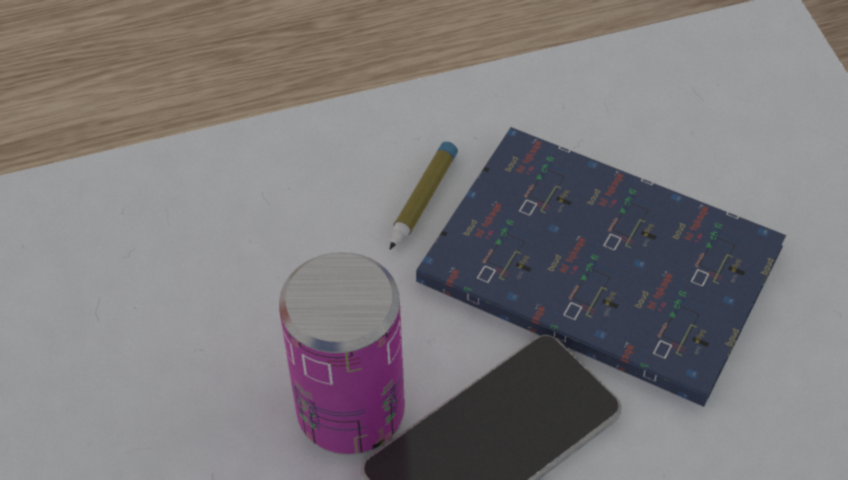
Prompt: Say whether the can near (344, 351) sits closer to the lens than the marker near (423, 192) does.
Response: Yes.

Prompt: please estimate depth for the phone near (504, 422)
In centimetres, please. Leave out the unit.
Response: 89.7

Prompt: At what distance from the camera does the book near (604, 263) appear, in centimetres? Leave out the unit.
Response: 96.0

